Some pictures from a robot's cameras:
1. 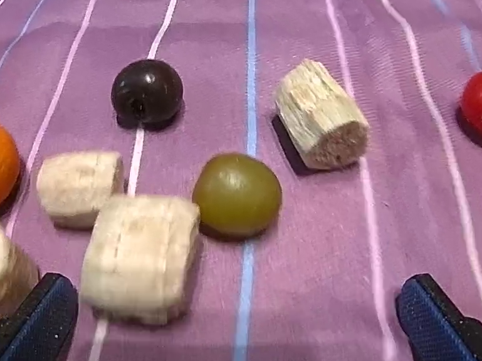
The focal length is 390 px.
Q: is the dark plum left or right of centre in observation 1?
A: Left
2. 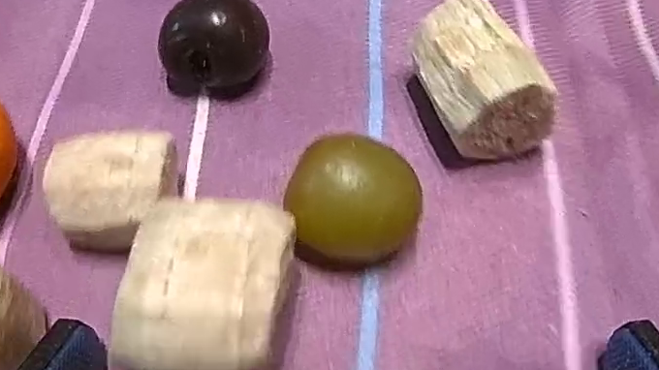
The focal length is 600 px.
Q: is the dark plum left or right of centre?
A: Left
